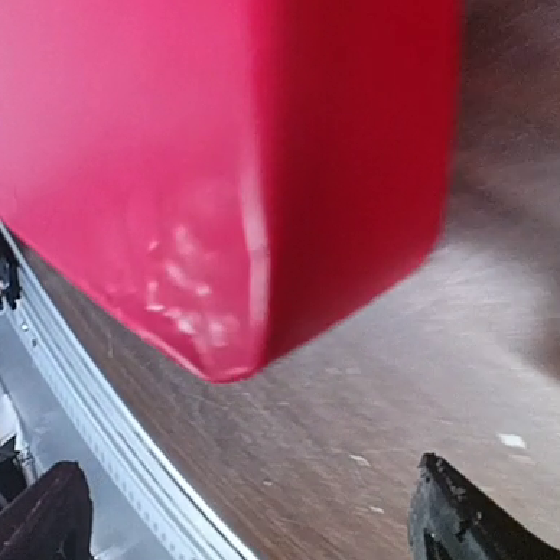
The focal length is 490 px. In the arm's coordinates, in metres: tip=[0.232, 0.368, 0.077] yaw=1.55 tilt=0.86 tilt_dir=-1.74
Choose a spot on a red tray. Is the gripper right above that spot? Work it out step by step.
Red tray: at (212, 68)
Where the gripper would land: (414, 371)
Offset right in the image: about -0.003 m
Offset up in the image: about 0.081 m
Image right, in the arm's axes = (cos(yaw), sin(yaw)) = (cos(1.55), sin(1.55)) = (0.021, 1.000)
Image up, in the arm's axes = (-sin(yaw), cos(yaw)) = (-1.000, 0.021)
Move = offset right * image right + offset up * image up = -0.003 * (0.021, 1.000) + 0.081 * (-1.000, 0.021) = (-0.081, -0.001) m
Goal = tip + move = (0.232, 0.368) + (-0.081, -0.001) = (0.151, 0.367) m
Distance to move = sqrt((-0.081)^2 + (-0.001)^2) = 0.081 m
Lined up (within 0.02 m)? 0.081 >= 0.02, so no
